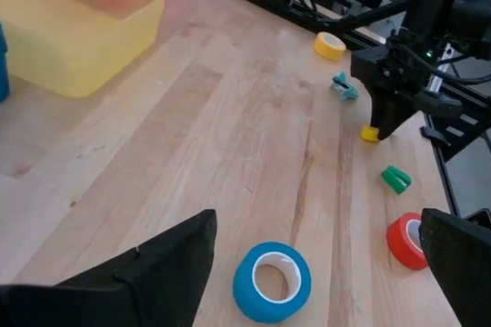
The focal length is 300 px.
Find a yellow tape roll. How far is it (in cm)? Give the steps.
Pixel: (328, 44)
Endpoints: (315, 39), (343, 53)
Span in pixels = √((343 - 315)² + (53 - 39)²) = 31 px
True span ≈ 6.0 cm
Depth = focal length · true span / span in pixels = 300 · 6.0 / 31 = 58.1 cm
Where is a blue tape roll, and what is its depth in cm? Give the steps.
Pixel: (265, 310)
Endpoints: (242, 262), (302, 305)
Span in pixels = √((302 - 242)² + (305 - 262)²) = 74 px
True span ≈ 5.8 cm
Depth = focal length · true span / span in pixels = 300 · 5.8 / 74 = 23.5 cm
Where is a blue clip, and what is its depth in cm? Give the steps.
Pixel: (341, 84)
Endpoints: (334, 75), (351, 98)
Span in pixels = √((351 - 334)² + (98 - 75)²) = 29 px
True span ≈ 4.8 cm
Depth = focal length · true span / span in pixels = 300 · 4.8 / 29 = 49.7 cm
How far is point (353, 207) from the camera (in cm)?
35.3
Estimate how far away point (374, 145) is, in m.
0.45
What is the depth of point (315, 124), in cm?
42.7
